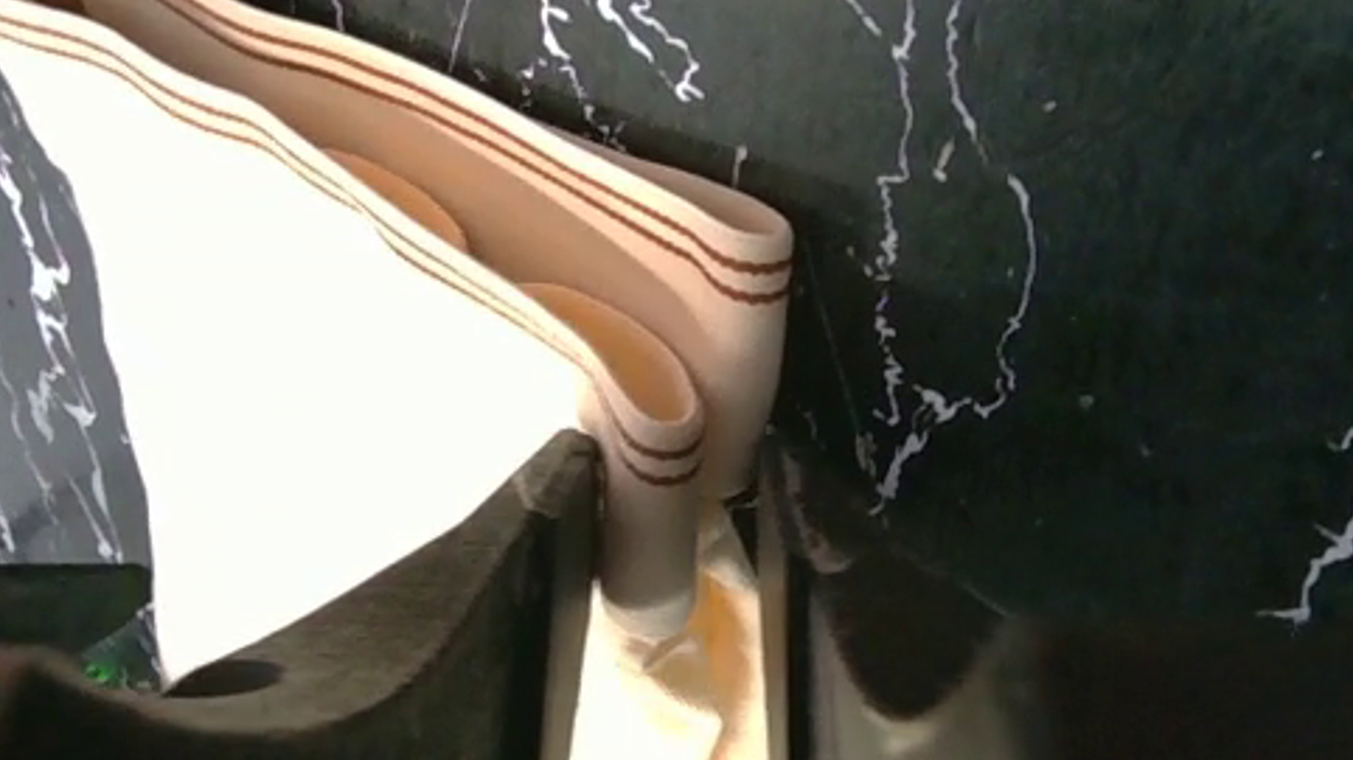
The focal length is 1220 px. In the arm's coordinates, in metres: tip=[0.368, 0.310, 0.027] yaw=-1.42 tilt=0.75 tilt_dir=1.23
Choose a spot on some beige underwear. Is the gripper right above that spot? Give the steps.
Beige underwear: pixel (414, 284)
Going straight down, the gripper lands at: (670, 453)
Error right in the picture ≈ -0.038 m
Error up in the picture ≈ 0.013 m
Picture right, in the arm's axes = (cos(yaw), sin(yaw)) = (cos(-1.42), sin(-1.42)) = (0.150, -0.989)
Picture up, in the arm's axes = (-sin(yaw), cos(yaw)) = (0.989, 0.150)
Move = error right × picture right + error up × picture up = -0.038 × (0.150, -0.989) + 0.013 × (0.989, 0.150) = (0.007, 0.040) m
New position = tip + move = (0.368, 0.310) + (0.007, 0.040) = (0.375, 0.350) m
Distance to move = √(0.007² + 0.040²) = 0.041 m
Lined up (within 0.02 m)? 0.041 ≥ 0.02, so no
